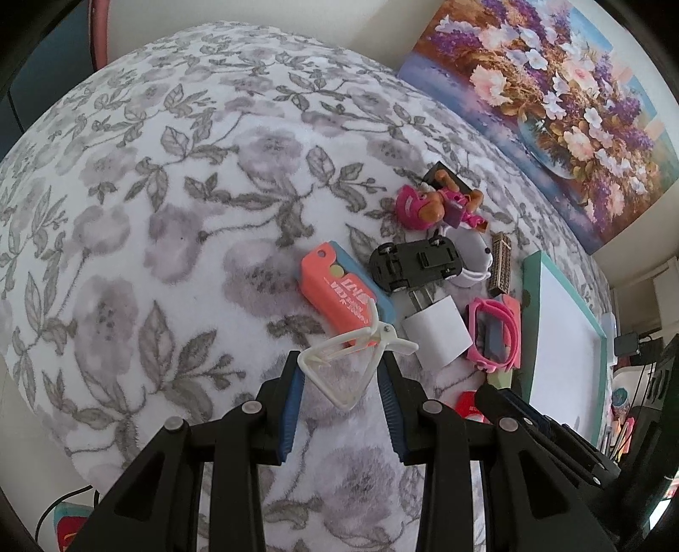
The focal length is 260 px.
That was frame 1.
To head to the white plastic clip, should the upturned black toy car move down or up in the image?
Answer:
down
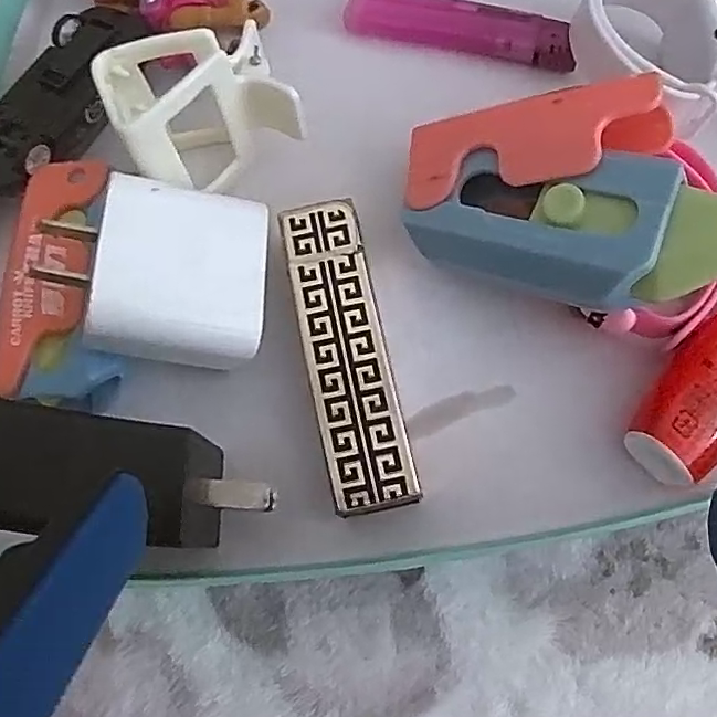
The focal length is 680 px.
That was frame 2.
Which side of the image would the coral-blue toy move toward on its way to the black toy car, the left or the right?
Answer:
left
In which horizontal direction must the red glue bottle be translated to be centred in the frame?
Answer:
left
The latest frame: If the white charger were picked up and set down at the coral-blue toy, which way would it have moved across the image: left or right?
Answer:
right
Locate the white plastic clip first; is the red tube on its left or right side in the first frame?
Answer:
right
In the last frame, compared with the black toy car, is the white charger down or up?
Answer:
down
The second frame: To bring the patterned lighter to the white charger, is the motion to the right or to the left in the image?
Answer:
left
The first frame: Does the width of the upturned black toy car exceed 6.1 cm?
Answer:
no
